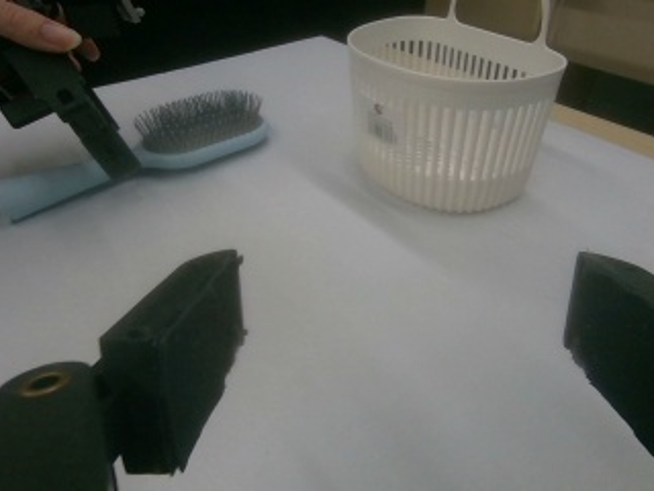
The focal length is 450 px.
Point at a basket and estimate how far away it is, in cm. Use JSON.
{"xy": [450, 131], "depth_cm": 30.4}
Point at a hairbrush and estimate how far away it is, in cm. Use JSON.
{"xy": [197, 127], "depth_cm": 40.4}
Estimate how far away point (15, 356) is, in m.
0.243
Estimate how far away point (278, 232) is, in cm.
32.8
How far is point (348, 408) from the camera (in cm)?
22.2
